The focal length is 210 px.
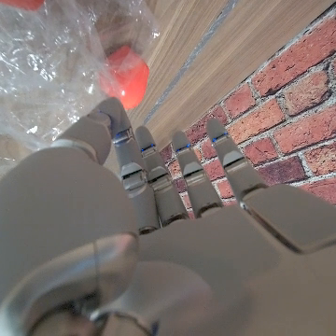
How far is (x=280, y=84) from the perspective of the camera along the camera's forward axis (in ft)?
1.629

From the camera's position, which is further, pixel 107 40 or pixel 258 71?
pixel 258 71

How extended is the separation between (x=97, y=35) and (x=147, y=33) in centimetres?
5.8

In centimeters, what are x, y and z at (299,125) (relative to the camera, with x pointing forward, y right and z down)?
(49.2, 29.3, -8.7)

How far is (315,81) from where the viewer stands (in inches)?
17.64

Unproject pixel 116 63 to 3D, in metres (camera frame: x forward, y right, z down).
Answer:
(0.225, -0.057, -0.105)

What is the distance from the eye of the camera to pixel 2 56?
0.170m

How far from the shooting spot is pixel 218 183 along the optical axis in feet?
2.380

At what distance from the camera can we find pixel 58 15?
0.536 feet

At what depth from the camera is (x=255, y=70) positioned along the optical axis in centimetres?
53.2

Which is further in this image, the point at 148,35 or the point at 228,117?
the point at 228,117

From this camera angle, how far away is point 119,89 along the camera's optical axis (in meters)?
0.226

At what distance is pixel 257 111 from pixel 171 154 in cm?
39.1

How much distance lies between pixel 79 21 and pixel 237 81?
1.430 ft

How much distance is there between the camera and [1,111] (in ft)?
0.738

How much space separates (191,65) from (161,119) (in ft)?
0.618

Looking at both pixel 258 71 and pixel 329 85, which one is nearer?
pixel 329 85

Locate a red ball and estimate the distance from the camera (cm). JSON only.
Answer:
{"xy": [126, 76], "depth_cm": 22.2}
